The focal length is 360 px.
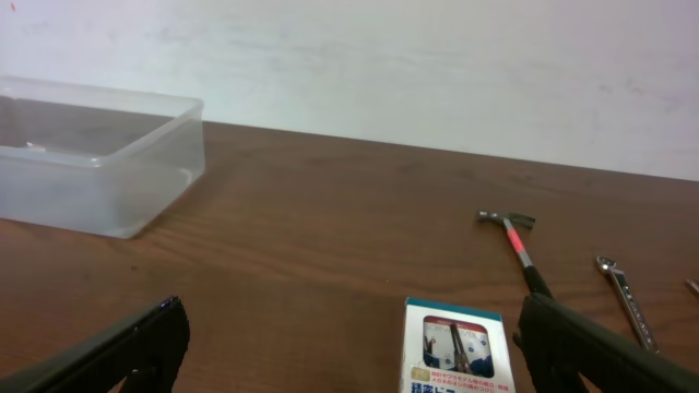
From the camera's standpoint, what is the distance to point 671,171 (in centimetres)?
56.3

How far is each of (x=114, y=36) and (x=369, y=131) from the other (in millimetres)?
453

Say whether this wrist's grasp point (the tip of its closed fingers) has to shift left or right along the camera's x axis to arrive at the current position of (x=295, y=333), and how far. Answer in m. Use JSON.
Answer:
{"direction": "left", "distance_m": 0.041}

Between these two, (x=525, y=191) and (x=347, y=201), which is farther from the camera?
(x=525, y=191)

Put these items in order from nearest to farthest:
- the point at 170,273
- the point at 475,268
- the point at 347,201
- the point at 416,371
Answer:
the point at 416,371 < the point at 170,273 < the point at 475,268 < the point at 347,201

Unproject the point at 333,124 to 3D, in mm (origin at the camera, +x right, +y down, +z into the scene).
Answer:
(-21, -119, 605)

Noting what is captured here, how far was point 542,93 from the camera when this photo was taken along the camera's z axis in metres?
0.531

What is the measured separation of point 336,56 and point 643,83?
1.471 ft

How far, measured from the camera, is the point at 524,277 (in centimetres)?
35.4

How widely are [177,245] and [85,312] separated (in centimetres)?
9.7

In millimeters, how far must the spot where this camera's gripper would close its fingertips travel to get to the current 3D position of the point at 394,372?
195

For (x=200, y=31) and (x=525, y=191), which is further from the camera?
(x=200, y=31)

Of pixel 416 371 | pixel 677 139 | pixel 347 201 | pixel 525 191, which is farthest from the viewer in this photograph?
pixel 677 139

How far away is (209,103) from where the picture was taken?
0.618 m

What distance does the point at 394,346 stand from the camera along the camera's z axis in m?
0.279

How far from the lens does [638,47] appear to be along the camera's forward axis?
48.4 cm

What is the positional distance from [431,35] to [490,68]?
0.101 meters

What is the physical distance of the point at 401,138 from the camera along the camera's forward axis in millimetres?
599

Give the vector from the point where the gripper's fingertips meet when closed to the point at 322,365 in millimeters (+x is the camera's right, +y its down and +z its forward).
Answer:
(-17, 92, 167)

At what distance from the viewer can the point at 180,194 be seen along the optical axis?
43.8 centimetres

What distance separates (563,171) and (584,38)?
19.7 centimetres

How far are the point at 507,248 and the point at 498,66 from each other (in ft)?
0.934

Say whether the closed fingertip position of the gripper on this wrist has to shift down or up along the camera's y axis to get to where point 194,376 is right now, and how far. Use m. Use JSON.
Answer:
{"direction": "down", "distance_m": 0.093}

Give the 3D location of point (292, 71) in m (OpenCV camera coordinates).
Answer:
(-0.087, -0.198, 0.568)

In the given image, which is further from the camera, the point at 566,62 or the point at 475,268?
the point at 566,62

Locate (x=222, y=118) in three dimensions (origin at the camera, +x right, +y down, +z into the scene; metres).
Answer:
(-0.220, -0.136, 0.629)

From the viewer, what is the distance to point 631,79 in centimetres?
50.5
